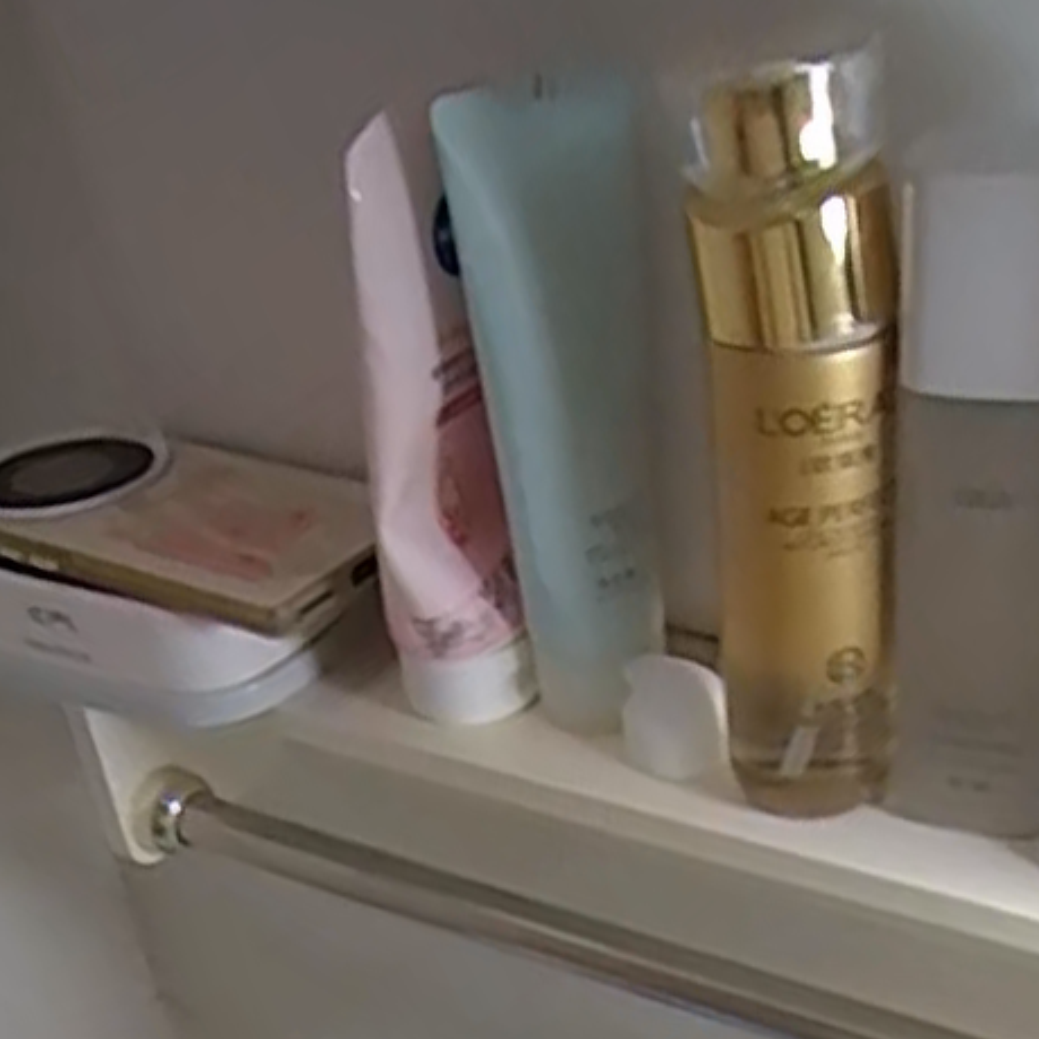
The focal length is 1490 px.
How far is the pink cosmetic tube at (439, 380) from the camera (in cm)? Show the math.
Edge pixels: (365, 126), (474, 724)
Physical span: about 16.0 cm
Span in pixels = sqrt((474 - 365)^2 + (724 - 126)^2) = 608 px
Depth = focal length * physical span / span in pixels = 1490 * 16.0 / 608 = 39.2 cm
